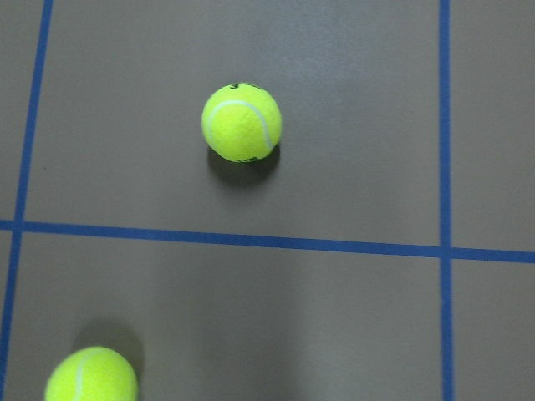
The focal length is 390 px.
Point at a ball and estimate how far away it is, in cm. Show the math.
Pixel: (242, 120)
Edge pixels: (201, 122), (281, 122)
Size in the image = 281 − 201 = 80 px
Actual size ≈ 6.7 cm
Distance = focal length × actual size ÷ size in the image = 390 × 6.7 ÷ 80 = 32.7 cm
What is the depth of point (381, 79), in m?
0.369
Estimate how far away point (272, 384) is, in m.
0.349
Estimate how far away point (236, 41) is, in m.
0.383
